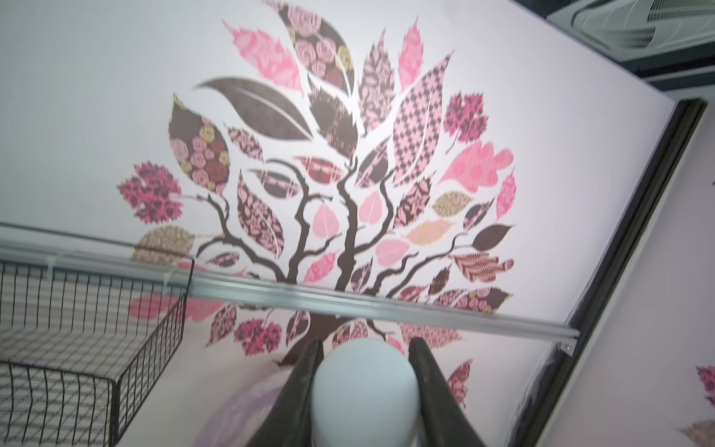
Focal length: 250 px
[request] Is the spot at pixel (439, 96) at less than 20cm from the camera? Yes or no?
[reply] no
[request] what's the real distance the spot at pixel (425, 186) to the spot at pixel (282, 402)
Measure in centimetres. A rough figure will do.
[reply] 42cm
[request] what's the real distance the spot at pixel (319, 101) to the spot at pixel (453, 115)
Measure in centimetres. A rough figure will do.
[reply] 23cm
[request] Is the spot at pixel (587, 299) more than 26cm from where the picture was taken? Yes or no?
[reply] yes
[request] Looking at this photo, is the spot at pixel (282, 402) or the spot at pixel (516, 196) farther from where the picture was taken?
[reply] the spot at pixel (516, 196)
